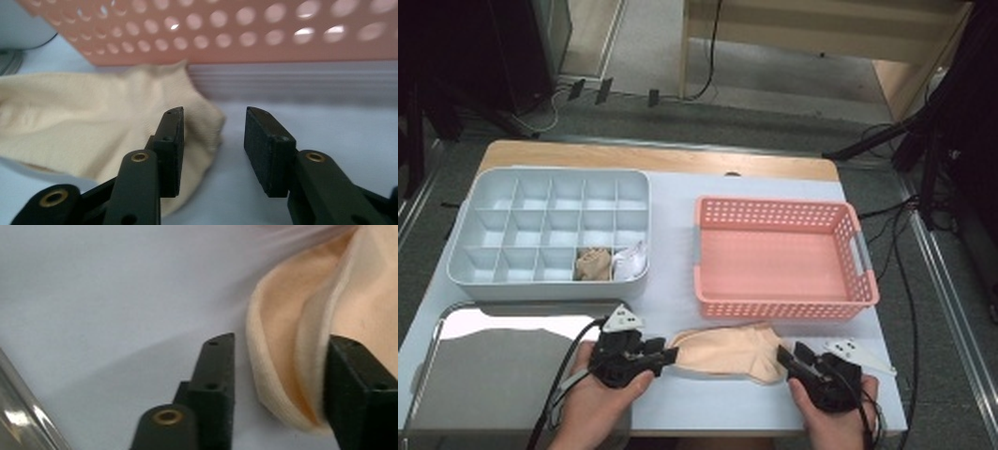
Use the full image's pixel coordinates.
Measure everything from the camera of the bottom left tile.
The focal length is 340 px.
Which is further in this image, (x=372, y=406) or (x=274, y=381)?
(x=274, y=381)

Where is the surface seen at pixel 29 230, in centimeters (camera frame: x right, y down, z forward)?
(-5.5, -3.5, 12.3)

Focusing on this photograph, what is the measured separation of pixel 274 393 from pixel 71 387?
2.28 inches

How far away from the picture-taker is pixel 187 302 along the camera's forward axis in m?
0.13

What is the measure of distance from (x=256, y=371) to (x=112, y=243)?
0.07 meters

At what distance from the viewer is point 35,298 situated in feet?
0.37

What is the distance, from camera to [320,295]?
0.12 m

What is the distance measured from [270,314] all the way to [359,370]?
5.0 cm

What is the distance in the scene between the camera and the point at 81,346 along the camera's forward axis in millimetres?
109

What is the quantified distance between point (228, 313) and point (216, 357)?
4.6cm

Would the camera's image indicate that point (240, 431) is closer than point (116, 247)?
Yes

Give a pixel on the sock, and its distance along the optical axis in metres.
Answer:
(376,317), 0.139 metres

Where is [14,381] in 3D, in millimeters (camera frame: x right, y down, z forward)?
(-49, 12, 98)

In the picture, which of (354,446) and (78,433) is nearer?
(354,446)

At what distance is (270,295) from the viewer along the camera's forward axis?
0.12 m

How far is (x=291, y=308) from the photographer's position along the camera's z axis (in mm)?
127

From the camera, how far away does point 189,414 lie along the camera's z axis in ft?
0.23

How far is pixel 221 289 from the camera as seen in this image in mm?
136
